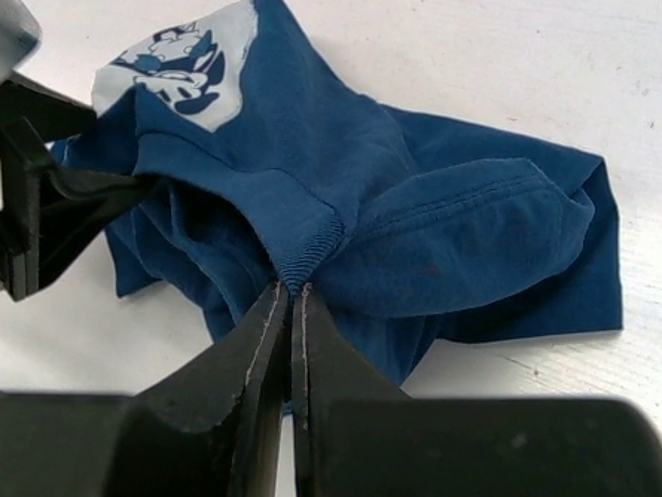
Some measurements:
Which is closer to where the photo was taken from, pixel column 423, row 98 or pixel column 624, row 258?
Pixel column 624, row 258.
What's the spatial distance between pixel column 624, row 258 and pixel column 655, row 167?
About 2.2 inches.
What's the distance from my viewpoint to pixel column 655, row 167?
About 12.9 inches.
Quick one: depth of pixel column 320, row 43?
About 17.3 inches.
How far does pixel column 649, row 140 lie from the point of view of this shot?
About 13.1 inches.
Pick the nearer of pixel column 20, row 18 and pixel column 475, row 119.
Pixel column 20, row 18.
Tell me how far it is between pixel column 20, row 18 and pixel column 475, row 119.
About 11.1 inches.
